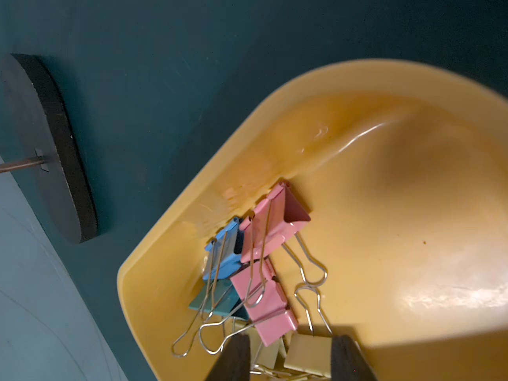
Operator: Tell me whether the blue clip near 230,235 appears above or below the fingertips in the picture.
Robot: The blue clip near 230,235 appears above the fingertips in the picture.
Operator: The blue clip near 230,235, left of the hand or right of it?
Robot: Should be left.
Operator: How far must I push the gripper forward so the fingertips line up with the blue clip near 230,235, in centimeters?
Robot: It's 8.8 cm.
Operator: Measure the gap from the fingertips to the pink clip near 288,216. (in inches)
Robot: 2.6 in away.
